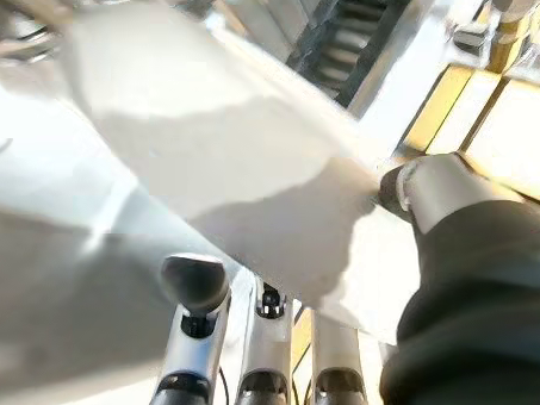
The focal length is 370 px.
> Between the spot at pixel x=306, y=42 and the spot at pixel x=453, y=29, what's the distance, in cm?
15.7
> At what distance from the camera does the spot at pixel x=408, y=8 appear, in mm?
315
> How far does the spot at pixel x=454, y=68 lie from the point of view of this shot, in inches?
15.9
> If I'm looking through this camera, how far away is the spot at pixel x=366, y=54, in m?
0.310
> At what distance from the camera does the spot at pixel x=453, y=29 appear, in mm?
364
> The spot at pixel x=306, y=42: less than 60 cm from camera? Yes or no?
Yes
